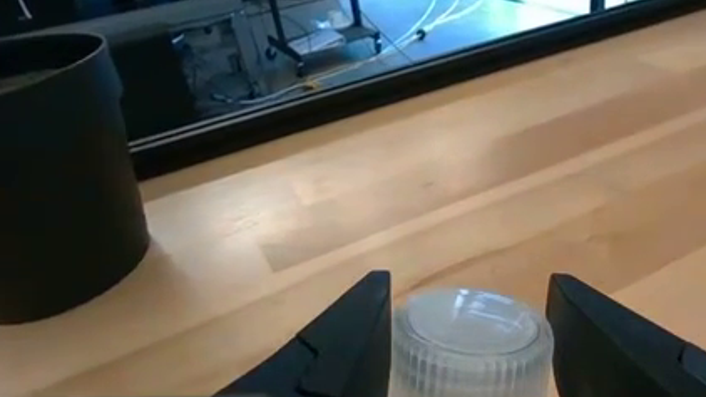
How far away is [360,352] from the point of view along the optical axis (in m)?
0.072

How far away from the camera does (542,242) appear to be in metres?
0.235

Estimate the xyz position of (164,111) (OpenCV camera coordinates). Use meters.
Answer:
(-0.903, -0.422, 2.788)

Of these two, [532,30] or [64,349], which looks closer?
[64,349]

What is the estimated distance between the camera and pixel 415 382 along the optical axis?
9.7 cm

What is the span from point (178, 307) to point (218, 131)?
6.36 inches

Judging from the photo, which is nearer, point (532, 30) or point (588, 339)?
point (588, 339)

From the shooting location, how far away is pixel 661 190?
249mm

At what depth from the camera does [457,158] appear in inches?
12.51

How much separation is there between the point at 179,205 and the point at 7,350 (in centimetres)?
11.5

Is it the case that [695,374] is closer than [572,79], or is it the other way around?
[695,374]

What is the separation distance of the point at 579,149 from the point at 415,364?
24.1cm

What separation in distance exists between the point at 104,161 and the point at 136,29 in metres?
2.784

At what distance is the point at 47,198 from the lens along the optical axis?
233 mm

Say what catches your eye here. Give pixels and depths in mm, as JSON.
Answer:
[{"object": "black pot", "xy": [12, 173], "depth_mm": 220}]

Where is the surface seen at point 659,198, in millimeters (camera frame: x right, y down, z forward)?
(148, 0, 244)

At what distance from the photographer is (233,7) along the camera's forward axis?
2.985 m

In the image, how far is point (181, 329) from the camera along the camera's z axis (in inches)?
9.27
